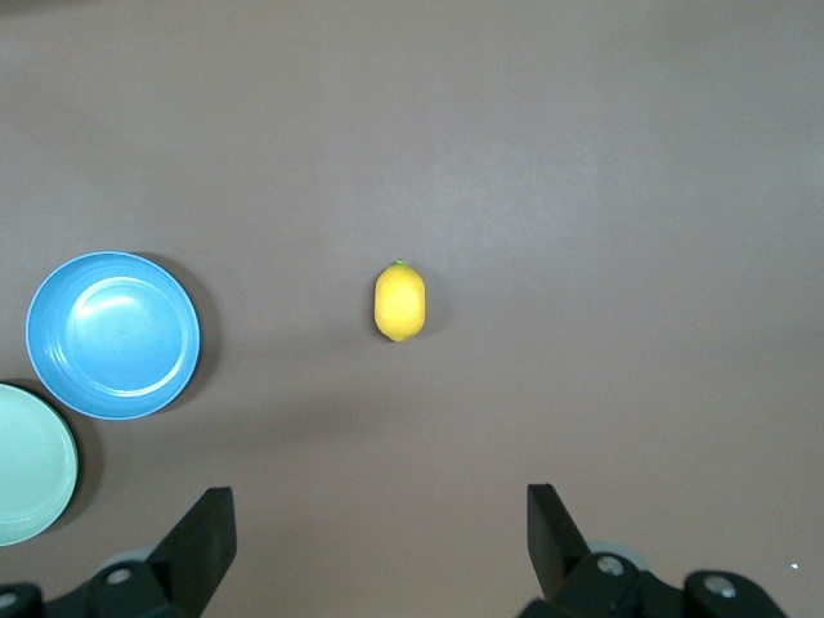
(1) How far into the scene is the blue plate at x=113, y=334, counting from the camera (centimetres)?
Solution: Approximately 59.1 cm.
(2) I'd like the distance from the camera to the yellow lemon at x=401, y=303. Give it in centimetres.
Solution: 55.1 cm or so.
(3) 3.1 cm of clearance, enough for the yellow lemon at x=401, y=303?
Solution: No
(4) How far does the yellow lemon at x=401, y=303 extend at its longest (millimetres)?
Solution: Around 93 mm, longest side.
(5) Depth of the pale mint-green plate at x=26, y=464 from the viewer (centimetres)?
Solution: Estimated at 59.8 cm.
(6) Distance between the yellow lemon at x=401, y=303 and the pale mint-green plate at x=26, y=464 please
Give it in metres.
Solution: roughly 0.497 m
